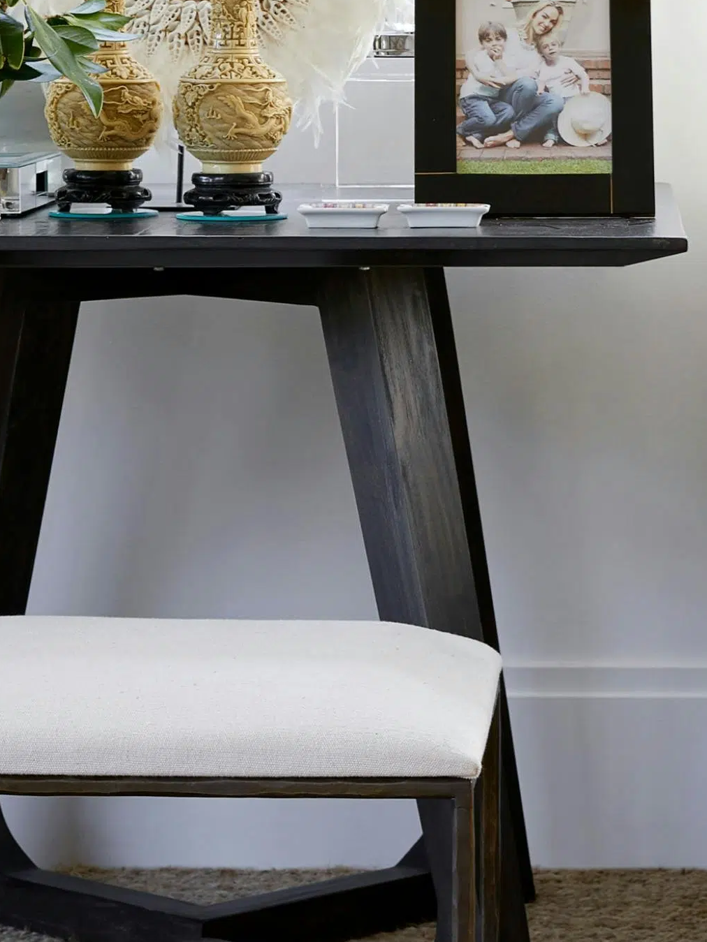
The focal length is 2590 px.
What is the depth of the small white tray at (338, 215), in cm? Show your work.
Edges: (299, 215), (386, 215)
Physical size ≈ 8.2 cm
Size in the image = 386 - 299 = 87 px
Depth = focal length * physical size / size in the image = 2590 * 8.2 / 87 = 244.1 cm
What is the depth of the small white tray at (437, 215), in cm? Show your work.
Edges: (396, 212), (488, 213)
Physical size ≈ 8.6 cm
Size in the image = sqrt((488 - 396)^2 + (213 - 212)^2) = 92 px
Depth = focal length * physical size / size in the image = 2590 * 8.6 / 92 = 242.1 cm
